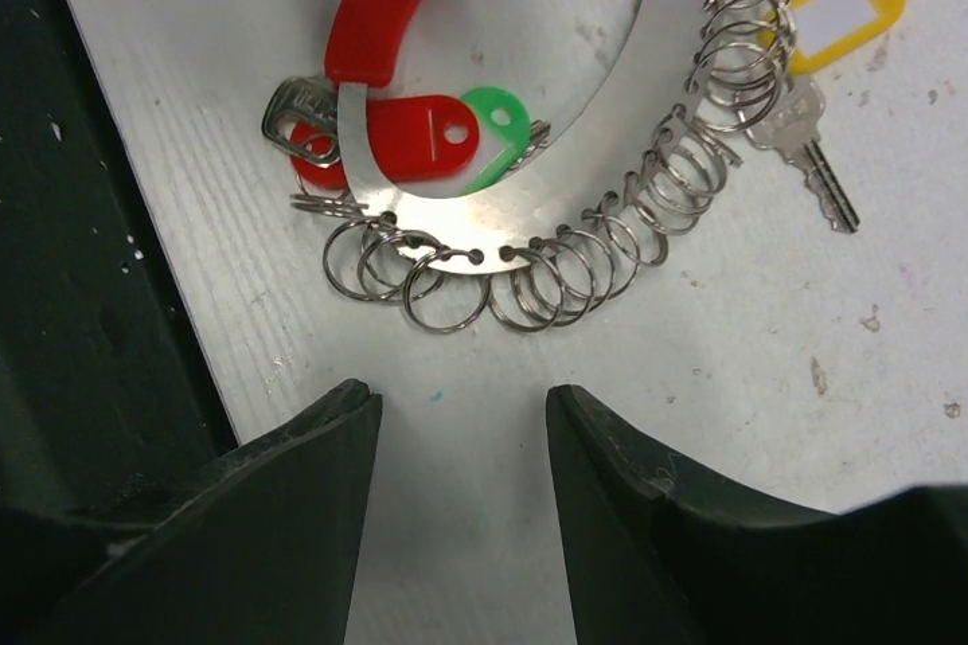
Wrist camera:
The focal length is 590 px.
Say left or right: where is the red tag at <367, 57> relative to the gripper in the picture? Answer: left
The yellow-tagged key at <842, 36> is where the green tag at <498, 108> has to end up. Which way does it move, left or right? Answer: right
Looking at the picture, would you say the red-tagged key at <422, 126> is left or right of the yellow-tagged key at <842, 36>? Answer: left
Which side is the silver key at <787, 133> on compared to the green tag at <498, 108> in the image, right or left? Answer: right
